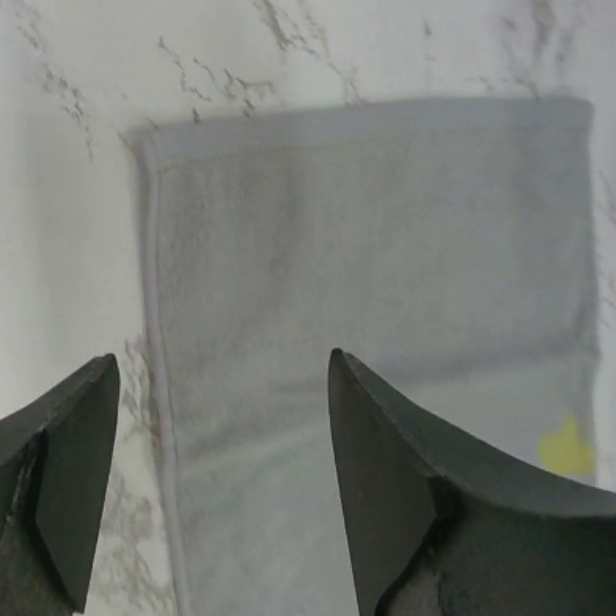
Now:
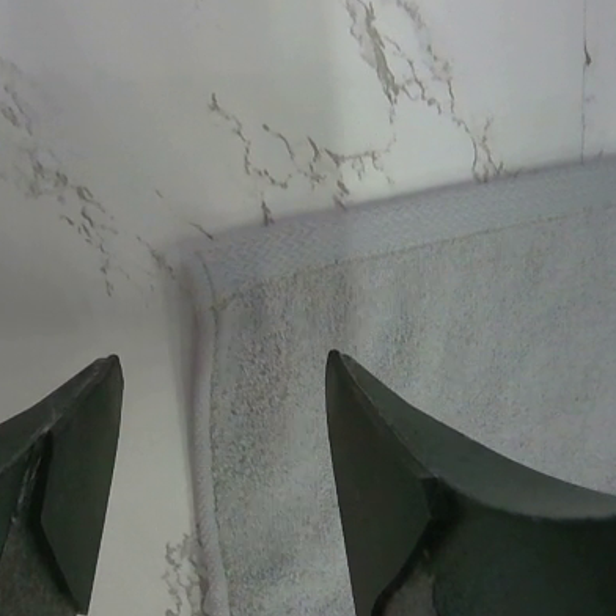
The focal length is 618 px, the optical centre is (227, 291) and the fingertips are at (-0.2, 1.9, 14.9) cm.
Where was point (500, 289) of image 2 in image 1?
[367, 184]
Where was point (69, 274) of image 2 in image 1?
[66, 143]
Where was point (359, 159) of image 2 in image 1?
[260, 86]
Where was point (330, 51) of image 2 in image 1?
[239, 15]
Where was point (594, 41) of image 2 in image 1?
[432, 19]
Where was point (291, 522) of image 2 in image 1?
[214, 333]
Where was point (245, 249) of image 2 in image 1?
[181, 137]
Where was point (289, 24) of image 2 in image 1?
out of view
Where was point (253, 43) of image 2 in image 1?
[188, 7]
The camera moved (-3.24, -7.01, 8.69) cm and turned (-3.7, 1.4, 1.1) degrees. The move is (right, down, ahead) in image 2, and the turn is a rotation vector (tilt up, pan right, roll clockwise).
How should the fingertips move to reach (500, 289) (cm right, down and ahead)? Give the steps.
Same point in image 1: (367, 184)
Lens distortion: small
With the camera's turn undone = (367, 184) rotated by (3.7, -1.4, -1.1) degrees = (351, 140)
Disparity in x = 351 − 500 = -149 px
Pixels from centre = 351 − 227 = 124 px
Depth = (focal length × move right − pixels from centre × move ahead) / disparity = (618 × (-3.24) − 124 × 8.69) / (-149) = (-2002.32 − 1077.56) / (-149) = -3079.88 / (-149) = 20.7 cm
Right of the camera = (x − centre x) × depth / focal length = (500 − 227) × 20.7 / 618 = 9.1 cm
Down from the camera = (y − centre y) × depth / focal length = (289 − 291) × 20.7 / 618 = -0.1 cm
Offset = (right, down, depth) − fingertips = (9.1, -0.1, 20.7) − (-0.2, 1.9, 14.9) = (9.3, -2.0, 5.8) cm
Between the fingers? no
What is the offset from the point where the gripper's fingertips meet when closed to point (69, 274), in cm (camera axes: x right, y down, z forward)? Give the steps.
Same point in image 1: (66, 143)
Lens distortion: small
With the camera's turn undone = (66, 143) rotated by (3.7, -1.4, -1.1) degrees = (43, 102)
Disparity in y = 102 − 274 = -172 px
Pixels from centre = 102 − 291 = -189 px
Depth = (focal length × move down − pixels from centre × move ahead) / disparity = (618 × (-7.01) − (-189) × 8.69) / (-172) = (-4332.18 − (-1642.41)) / (-172) = -2689.77 / (-172) = 15.6 cm
Right of the camera = (x − centre x) × depth / focal length = (69 − 227) × 15.6 / 618 = -4.0 cm
Down from the camera = (y − centre y) × depth / focal length = (274 − 291) × 15.6 / 618 = -0.4 cm
Offset = (right, down, depth) − fingertips = (-4.0, -0.4, 15.6) − (-0.2, 1.9, 14.9) = (-3.8, -2.3, 0.7) cm
Between the fingers? no
